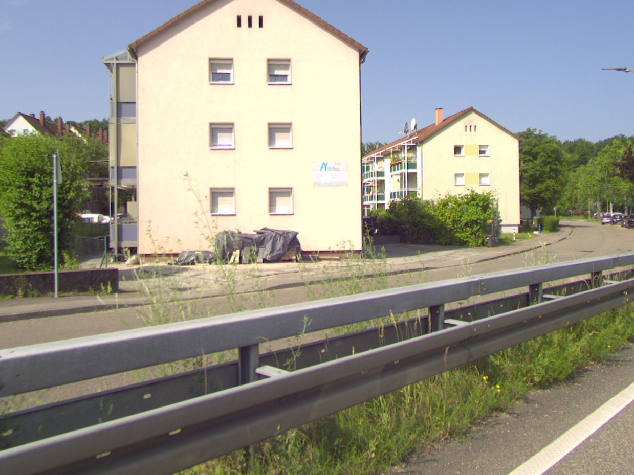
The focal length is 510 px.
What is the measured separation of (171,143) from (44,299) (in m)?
11.5

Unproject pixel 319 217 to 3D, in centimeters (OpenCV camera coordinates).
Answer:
(7, -80, 2137)

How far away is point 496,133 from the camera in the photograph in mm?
49033

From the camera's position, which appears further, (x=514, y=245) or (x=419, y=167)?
(x=419, y=167)

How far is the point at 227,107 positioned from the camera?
67.2ft

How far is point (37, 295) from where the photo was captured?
33.4 ft

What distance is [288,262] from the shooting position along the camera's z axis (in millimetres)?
19546

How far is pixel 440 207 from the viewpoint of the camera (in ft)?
102

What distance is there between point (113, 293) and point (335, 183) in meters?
12.0

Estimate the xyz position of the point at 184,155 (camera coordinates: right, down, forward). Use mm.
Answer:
(-5428, -3223, 20232)

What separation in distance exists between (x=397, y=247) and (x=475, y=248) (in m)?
4.10

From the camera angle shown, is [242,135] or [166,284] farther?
[242,135]

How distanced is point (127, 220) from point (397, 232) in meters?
21.4

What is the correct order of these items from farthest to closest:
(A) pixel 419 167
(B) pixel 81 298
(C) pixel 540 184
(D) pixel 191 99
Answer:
(C) pixel 540 184 → (A) pixel 419 167 → (D) pixel 191 99 → (B) pixel 81 298

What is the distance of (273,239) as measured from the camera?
19.4m

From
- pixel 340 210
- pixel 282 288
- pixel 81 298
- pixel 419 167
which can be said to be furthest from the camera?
pixel 419 167

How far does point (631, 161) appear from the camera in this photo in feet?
179

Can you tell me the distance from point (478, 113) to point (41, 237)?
43.5 m

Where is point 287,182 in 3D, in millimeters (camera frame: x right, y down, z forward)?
(-1264, -2190, 21052)

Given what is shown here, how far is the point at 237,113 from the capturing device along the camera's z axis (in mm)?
20560

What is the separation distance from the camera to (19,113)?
7003 centimetres

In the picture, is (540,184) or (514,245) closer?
(514,245)

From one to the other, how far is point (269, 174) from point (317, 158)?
2.13m
